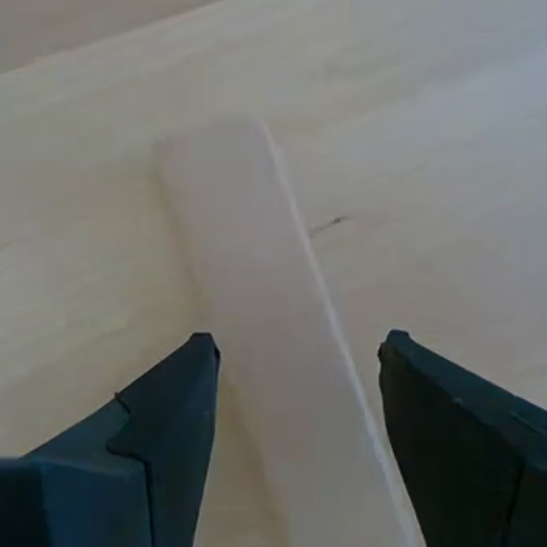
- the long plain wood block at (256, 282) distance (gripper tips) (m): 0.04
